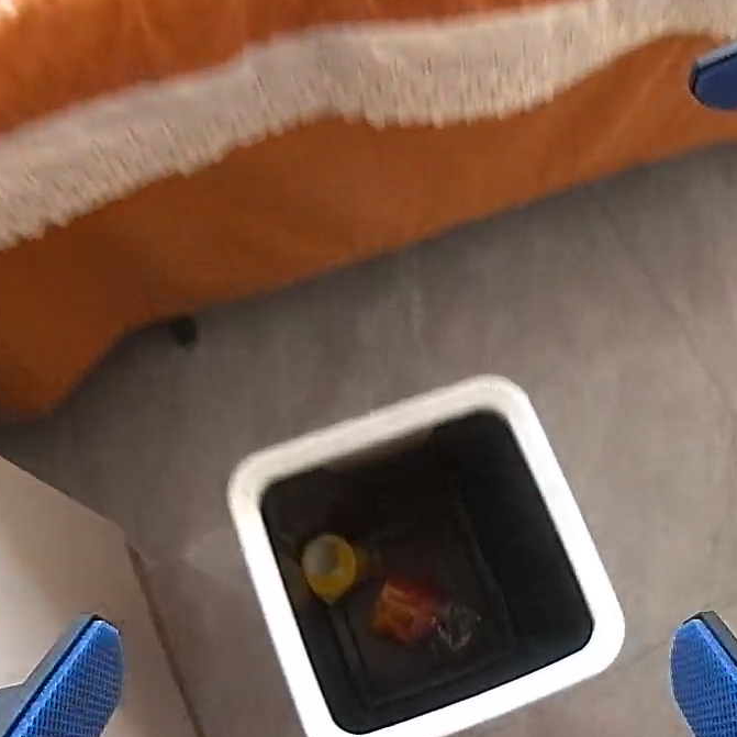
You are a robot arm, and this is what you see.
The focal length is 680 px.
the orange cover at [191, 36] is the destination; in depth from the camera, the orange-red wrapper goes closer
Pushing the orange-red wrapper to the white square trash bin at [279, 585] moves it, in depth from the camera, closer
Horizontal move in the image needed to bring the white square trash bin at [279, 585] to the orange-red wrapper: right.
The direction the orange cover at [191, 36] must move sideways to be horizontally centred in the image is right.
